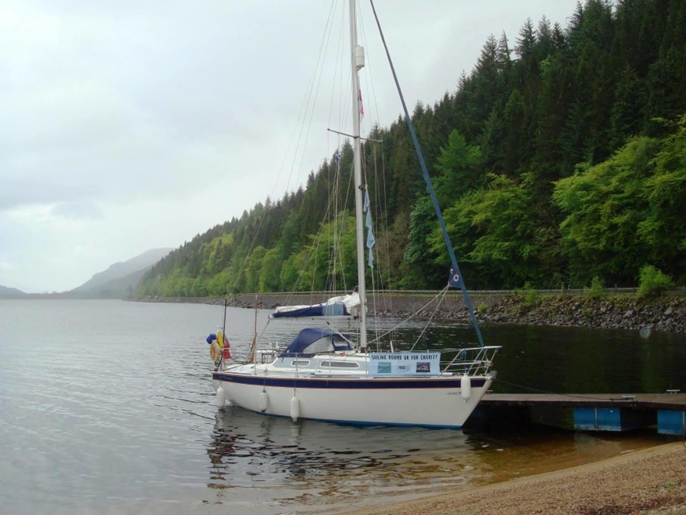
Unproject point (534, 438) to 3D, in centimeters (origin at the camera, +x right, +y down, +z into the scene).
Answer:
(619, 584, 2035)

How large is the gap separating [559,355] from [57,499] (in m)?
27.8

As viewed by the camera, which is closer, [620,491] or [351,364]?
[620,491]

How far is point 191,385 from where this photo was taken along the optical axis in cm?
3453

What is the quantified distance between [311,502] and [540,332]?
130 feet

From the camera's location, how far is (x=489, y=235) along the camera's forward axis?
254 feet

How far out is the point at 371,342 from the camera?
24.8 meters

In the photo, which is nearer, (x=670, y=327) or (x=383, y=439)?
(x=383, y=439)

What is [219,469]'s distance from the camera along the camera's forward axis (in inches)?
744

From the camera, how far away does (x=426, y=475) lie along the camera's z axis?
1683 cm

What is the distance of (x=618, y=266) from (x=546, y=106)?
86.0ft

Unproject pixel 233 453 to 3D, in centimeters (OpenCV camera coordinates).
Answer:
(-353, 631, 2071)

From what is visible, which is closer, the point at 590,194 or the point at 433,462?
the point at 433,462

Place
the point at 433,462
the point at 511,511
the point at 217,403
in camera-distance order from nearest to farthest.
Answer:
the point at 511,511 → the point at 433,462 → the point at 217,403

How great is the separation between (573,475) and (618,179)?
169 feet

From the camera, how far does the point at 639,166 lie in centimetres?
5760

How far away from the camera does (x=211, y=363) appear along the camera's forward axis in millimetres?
44304

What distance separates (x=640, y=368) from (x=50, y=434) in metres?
26.0

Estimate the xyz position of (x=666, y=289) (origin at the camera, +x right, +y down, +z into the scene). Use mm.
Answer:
(26905, 2699, 51615)

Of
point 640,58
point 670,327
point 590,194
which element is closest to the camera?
point 670,327

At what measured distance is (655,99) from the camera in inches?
2428

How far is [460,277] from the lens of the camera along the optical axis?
809 inches

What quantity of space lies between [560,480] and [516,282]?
6529cm
